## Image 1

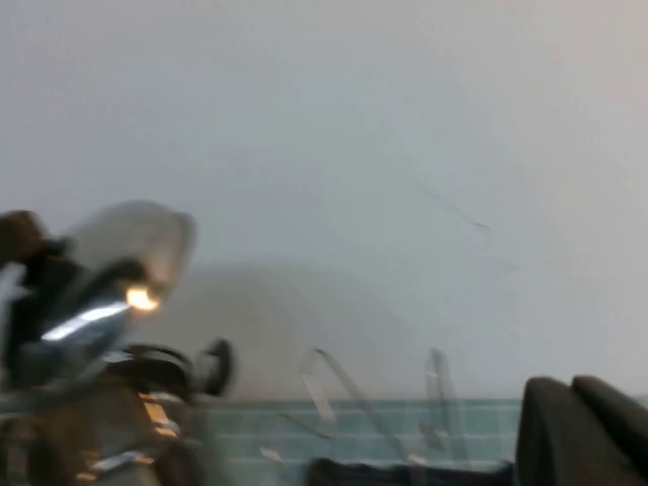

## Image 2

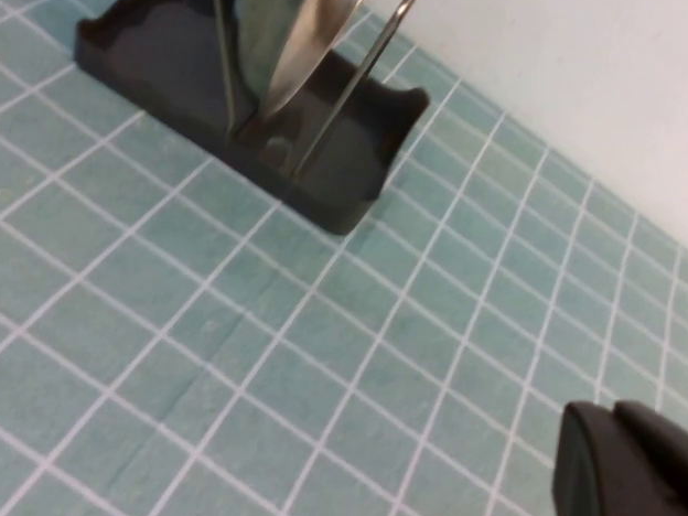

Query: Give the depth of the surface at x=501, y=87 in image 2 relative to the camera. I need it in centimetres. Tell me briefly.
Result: Depth: 58.2 centimetres.
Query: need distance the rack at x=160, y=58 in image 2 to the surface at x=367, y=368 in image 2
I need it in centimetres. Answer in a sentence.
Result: I get 24.0 centimetres.
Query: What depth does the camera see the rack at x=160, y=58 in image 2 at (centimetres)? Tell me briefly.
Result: Estimated at 43.6 centimetres.
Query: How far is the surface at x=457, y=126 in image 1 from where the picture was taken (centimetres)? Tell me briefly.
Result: 51.4 centimetres.
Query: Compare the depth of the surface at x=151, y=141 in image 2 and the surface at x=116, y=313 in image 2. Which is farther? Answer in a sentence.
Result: The surface at x=151, y=141 in image 2, it's more distant.
